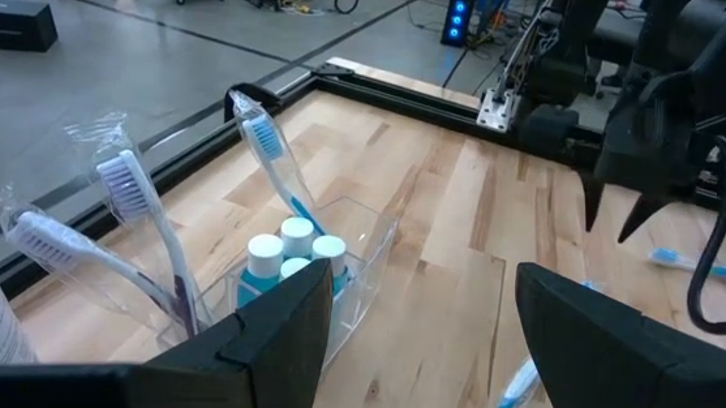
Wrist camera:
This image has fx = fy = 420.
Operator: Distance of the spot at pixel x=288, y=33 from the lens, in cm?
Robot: Close to 368.8cm.
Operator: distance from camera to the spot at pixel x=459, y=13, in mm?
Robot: Roughly 3990mm.
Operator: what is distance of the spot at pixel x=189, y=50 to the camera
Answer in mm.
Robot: The camera is 3070mm from the spot at pixel x=189, y=50.
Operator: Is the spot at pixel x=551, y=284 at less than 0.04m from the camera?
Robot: No
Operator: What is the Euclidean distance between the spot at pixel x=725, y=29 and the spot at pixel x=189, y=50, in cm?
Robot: Best guess: 335.1cm.
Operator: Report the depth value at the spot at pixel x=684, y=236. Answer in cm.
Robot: About 53.3cm.
